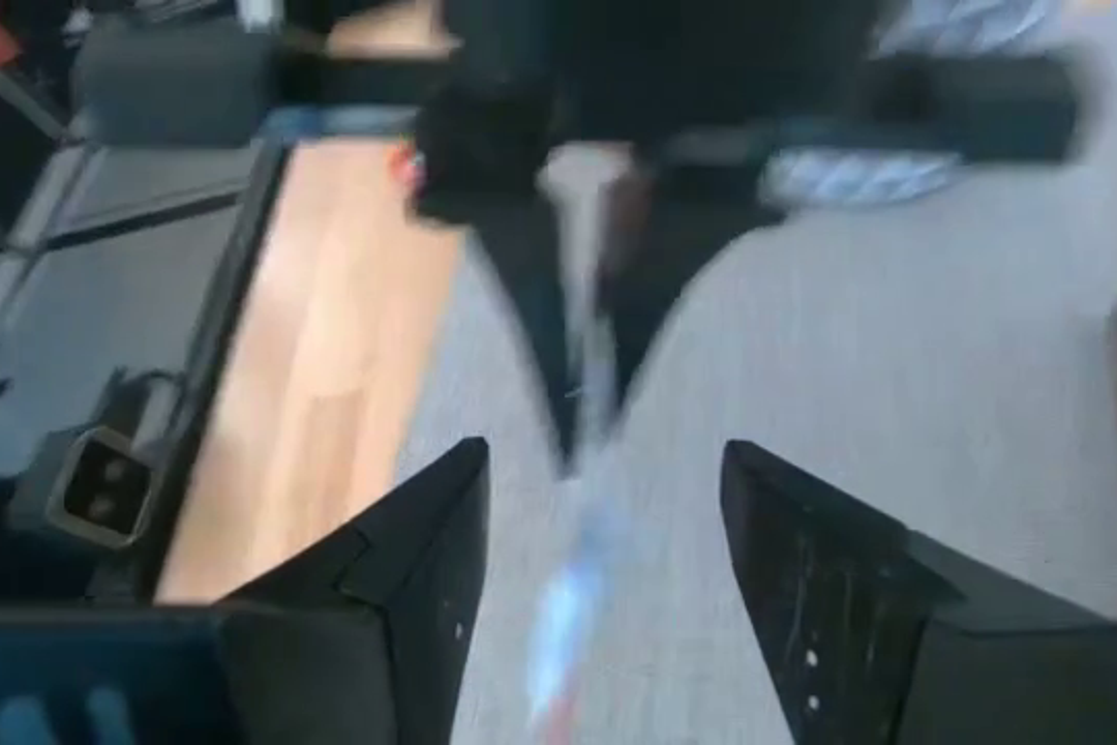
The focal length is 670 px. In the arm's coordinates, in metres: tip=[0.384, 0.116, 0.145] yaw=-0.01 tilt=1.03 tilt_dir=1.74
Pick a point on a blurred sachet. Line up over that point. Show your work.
Blurred sachet: pixel (559, 630)
Going straight down, the gripper lands at: (707, 680)
Error right in the image: about -0.050 m
Error up in the image: about 0.019 m
Image right, in the arm's axes = (cos(yaw), sin(yaw)) = (cos(-0.01), sin(-0.01)) = (1.000, -0.010)
Image up, in the arm's axes = (-sin(yaw), cos(yaw)) = (0.010, 1.000)
Move = error right * image right + error up * image up = -0.050 * (1.000, -0.010) + 0.019 * (0.010, 1.000) = (-0.050, 0.019) m
New position = tip + move = (0.384, 0.116) + (-0.050, 0.019) = (0.334, 0.135) m
Length of the move = sqrt((-0.050)^2 + 0.019^2) = 0.053 m
Already lined up (within 0.02 m)? 0.053 >= 0.02, so no
